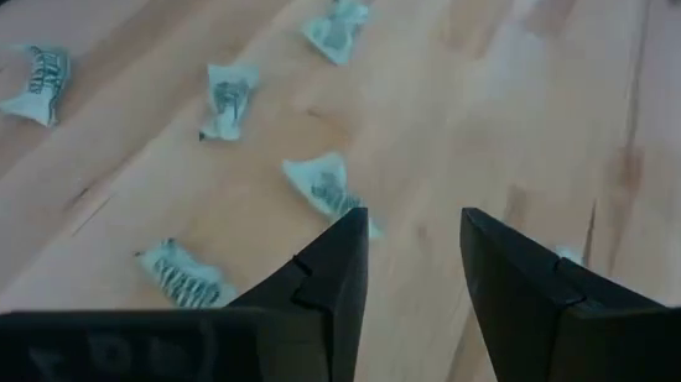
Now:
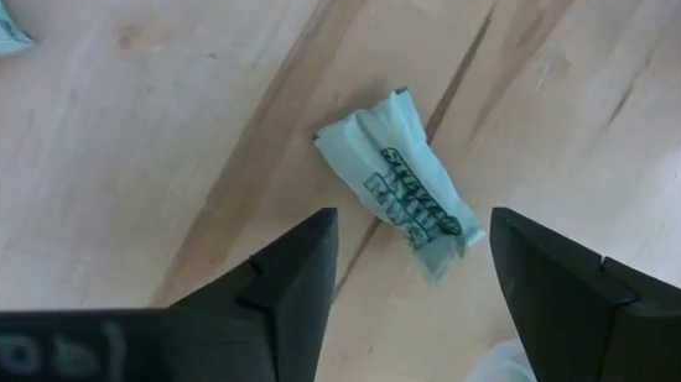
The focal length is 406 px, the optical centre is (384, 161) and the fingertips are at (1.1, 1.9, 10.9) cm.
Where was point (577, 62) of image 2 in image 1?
[650, 227]
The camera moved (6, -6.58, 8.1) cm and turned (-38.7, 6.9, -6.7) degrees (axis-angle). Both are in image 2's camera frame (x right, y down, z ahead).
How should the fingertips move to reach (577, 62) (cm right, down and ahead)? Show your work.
Same point in image 1: (650, 227)
Lens distortion: small
Corrected for the turn = (650, 227) rotated by (38.7, -6.9, 6.7) degrees = (614, -30)
Shift in y = -30 - 62 = -92 px
Pixels from centre = -30 - 161 = -191 px
Depth = (focal length · move down - pixels from centre · move ahead) / shift = (406 · (-6.58) - (-191) · 8.1) / (-92) = (-2671.48 - (-1547.1)) / (-92) = -1124.38 / (-92) = 12.2 cm
Right of the camera = (x - centre x) · depth / focal length = (577 - 384) · 12.2 / 406 = 5.8 cm
Down from the camera = (y - centre y) · depth / focal length = (62 - 161) · 12.2 / 406 = -3.0 cm
Offset = (right, down, depth) - fingertips = (5.8, -3.0, 12.2) - (1.1, 1.9, 10.9) = (4.7, -4.9, 1.3) cm
Would the fingertips close on that exact spot? no
